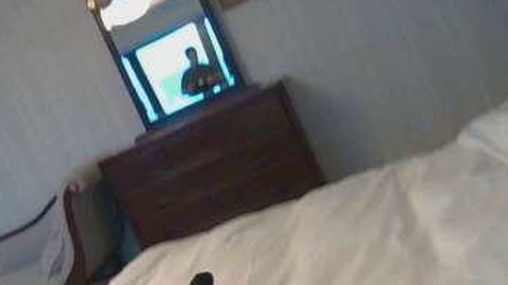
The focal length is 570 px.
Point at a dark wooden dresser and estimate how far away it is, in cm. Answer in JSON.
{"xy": [240, 157], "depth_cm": 317.5}
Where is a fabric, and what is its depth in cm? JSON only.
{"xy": [486, 255], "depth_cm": 86.6}
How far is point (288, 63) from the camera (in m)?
3.498
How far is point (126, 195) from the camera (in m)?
3.361
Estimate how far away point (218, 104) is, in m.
3.316
